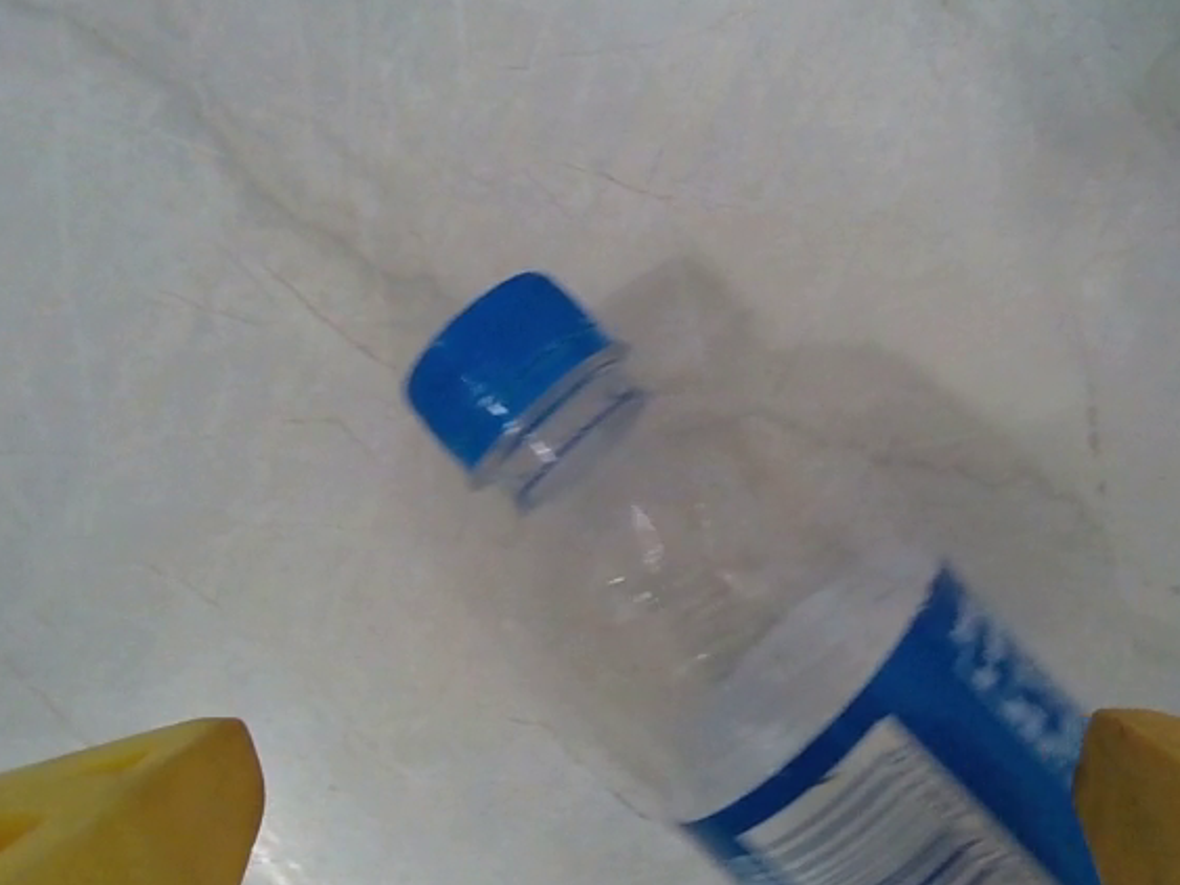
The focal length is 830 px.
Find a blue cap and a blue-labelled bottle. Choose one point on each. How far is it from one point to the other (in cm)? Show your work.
Blue cap: at (504, 353), depth ≈ 11.7 cm
Blue-labelled bottle: at (927, 758), depth ≈ 10.5 cm
Difference across the image ≈ 7.8 cm
Depth difference = 11.7 - 10.5 = 1.2 cm
Total distance = √(difference across the image² + depth difference²) = √(7.8² + 1.2²) = 7.9 cm
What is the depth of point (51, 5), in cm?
15.9
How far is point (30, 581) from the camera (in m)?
0.155
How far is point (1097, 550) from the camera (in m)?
0.159
